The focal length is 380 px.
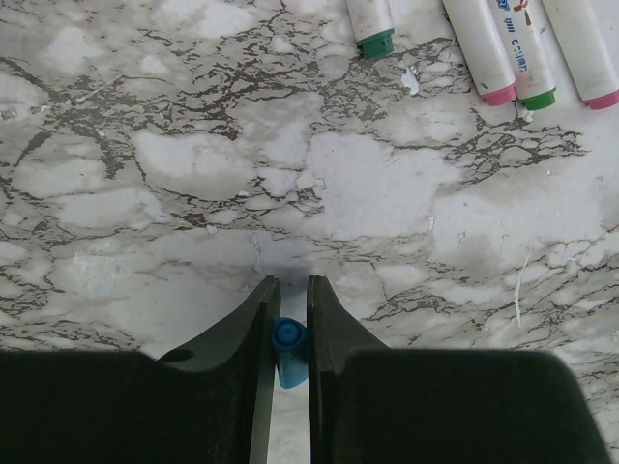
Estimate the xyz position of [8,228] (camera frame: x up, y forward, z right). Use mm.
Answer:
(3, 124, -101)

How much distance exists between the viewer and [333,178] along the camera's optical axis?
0.474ft

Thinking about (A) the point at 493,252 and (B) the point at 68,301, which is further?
(A) the point at 493,252

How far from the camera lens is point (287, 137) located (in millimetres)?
136

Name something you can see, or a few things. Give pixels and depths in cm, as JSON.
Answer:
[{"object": "small blue pen cap", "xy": [288, 343], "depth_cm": 11.2}]

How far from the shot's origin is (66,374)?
0.033m

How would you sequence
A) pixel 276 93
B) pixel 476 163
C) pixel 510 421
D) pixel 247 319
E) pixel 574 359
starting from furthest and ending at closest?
1. pixel 574 359
2. pixel 476 163
3. pixel 276 93
4. pixel 247 319
5. pixel 510 421

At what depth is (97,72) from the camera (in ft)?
0.382

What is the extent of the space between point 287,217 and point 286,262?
0.061 ft

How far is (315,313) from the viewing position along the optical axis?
0.336 feet

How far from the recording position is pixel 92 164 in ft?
0.407

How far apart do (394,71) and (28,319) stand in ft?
0.522

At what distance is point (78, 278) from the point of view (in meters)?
0.134

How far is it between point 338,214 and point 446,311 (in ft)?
0.243

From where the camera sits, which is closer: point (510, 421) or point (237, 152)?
point (510, 421)

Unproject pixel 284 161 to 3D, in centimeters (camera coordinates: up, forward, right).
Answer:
(2.7, 13.8, -1.0)

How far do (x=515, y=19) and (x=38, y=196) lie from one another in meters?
0.173

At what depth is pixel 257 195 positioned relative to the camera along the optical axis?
0.459ft
